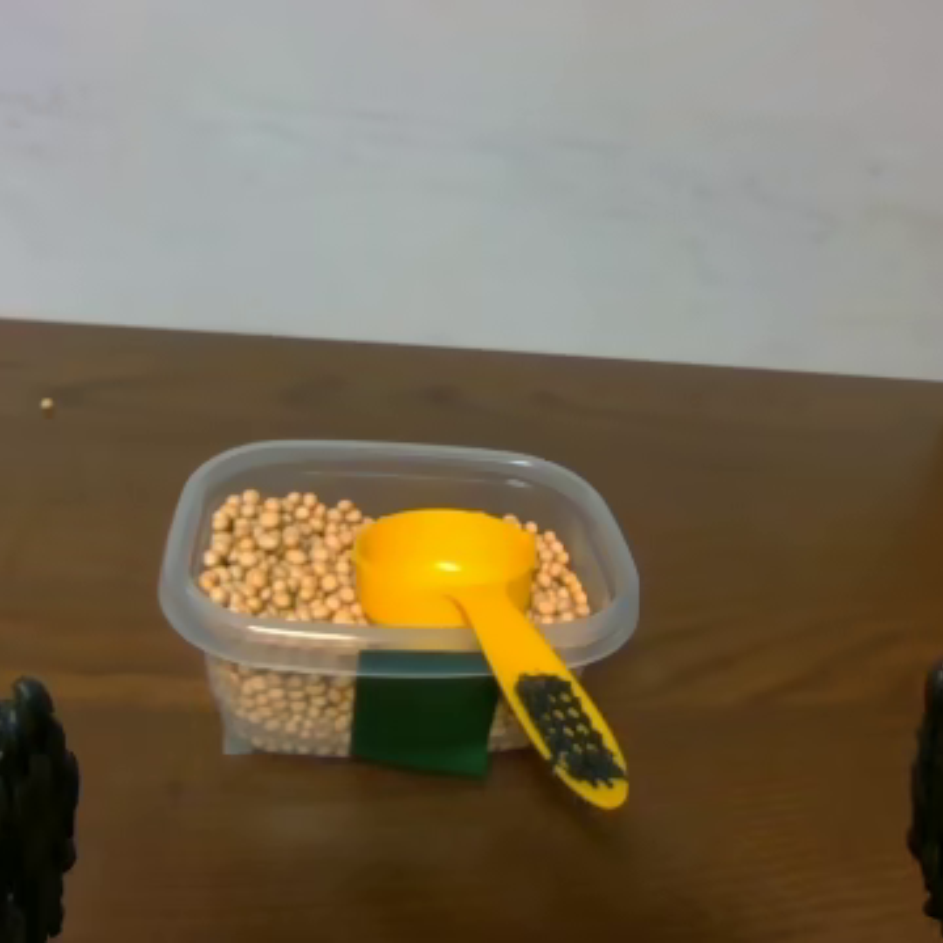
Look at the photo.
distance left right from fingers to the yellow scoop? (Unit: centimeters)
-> 1.2 cm to the left
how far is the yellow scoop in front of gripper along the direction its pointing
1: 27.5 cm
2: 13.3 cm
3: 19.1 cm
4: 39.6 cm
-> 3
